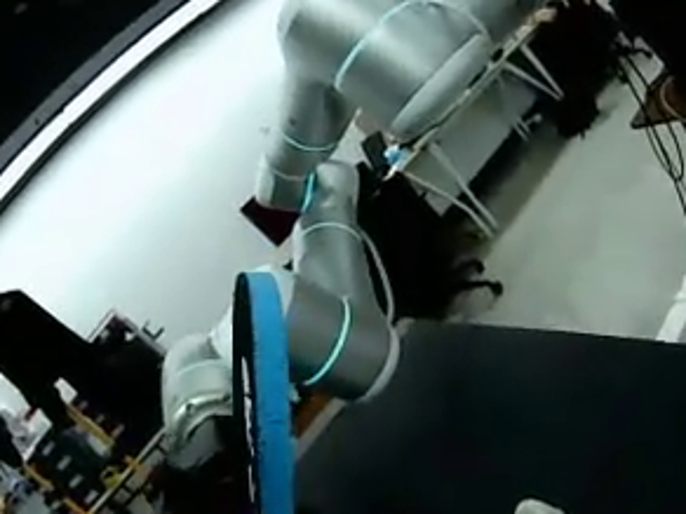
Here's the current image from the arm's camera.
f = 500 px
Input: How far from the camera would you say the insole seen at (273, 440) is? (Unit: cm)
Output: 8.7 cm
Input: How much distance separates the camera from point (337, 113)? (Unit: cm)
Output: 59.4 cm
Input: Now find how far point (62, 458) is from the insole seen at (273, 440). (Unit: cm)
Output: 302.8 cm
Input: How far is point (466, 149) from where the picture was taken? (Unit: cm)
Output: 387.5 cm
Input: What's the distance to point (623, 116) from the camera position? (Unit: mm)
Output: 2930 mm
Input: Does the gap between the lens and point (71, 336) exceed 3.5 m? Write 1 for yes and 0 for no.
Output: 0
